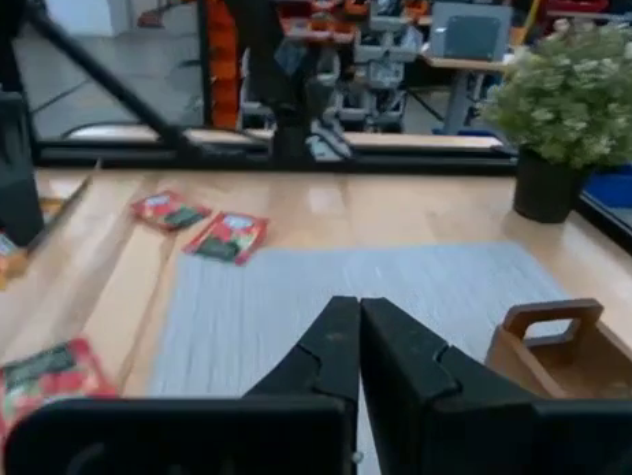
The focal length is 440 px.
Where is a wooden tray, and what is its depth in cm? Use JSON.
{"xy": [572, 364], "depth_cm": 31.0}
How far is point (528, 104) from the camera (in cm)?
45.1
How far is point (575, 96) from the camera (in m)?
0.433
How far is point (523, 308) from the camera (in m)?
0.291
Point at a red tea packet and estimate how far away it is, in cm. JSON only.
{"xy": [164, 210], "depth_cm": 50.2}
